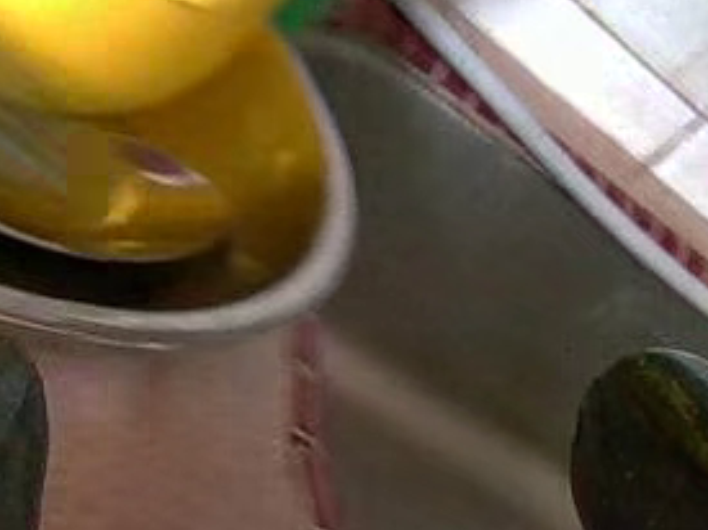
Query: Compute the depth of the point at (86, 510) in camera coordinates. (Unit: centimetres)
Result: 14.2
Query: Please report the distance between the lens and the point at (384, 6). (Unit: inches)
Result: 16.3
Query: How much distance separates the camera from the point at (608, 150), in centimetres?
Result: 52.7
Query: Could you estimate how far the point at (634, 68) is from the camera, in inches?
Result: 20.7
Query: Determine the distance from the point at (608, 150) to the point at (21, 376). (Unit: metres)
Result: 0.465
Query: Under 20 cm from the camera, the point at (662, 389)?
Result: Yes.
